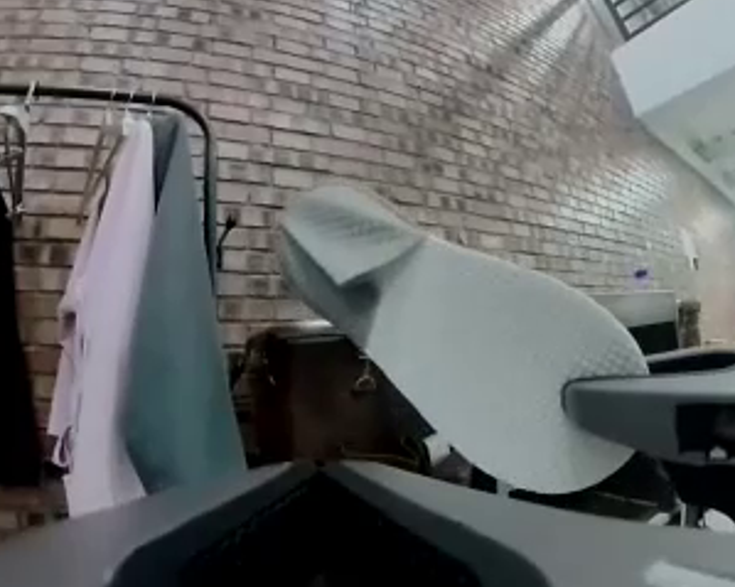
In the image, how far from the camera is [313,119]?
104.5cm

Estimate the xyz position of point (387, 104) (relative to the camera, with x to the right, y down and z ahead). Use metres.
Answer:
(0.078, -0.652, 1.199)

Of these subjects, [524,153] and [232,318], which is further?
[524,153]

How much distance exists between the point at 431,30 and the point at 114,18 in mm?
1253

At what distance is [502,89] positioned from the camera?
1.580 meters

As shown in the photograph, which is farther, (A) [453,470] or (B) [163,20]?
(B) [163,20]

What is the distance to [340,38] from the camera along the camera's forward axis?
1.159 metres

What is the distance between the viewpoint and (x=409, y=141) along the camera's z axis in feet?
3.993

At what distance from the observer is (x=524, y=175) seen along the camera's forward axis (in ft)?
4.966

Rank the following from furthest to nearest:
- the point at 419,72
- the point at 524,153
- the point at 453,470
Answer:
the point at 524,153 → the point at 419,72 → the point at 453,470

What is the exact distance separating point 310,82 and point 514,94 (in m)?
1.094

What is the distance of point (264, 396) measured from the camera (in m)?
0.620

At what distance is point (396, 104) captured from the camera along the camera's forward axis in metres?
1.223

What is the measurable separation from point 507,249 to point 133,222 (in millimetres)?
1268

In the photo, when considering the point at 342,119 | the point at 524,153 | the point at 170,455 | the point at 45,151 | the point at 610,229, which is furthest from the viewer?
the point at 610,229

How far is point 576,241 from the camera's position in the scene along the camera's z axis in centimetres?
162.7

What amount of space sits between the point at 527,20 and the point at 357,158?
1.845m

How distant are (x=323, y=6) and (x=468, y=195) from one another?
886 mm

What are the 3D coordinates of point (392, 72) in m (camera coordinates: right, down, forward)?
(0.105, -0.811, 1.244)

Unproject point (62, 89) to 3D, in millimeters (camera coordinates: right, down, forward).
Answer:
(-592, -408, 530)

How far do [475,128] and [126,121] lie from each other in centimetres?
132.7

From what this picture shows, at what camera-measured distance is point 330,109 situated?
1082mm

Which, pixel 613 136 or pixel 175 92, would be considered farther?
pixel 613 136
